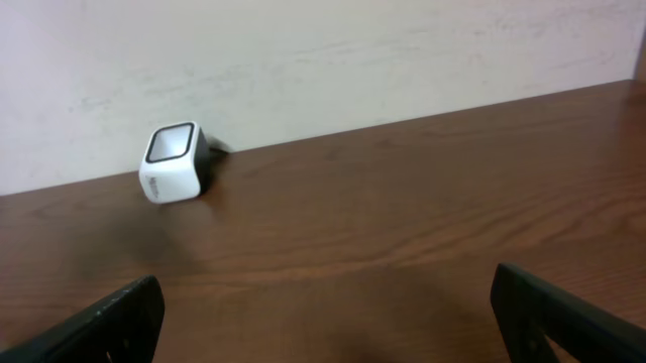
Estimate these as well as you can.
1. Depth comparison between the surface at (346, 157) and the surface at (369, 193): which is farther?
surface at (346, 157)
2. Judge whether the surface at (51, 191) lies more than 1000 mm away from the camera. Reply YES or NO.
NO
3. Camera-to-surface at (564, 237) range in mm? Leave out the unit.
299
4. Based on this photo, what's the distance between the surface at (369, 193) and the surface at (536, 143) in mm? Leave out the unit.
243
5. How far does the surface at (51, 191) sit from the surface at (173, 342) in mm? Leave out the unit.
544
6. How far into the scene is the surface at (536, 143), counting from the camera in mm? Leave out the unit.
444
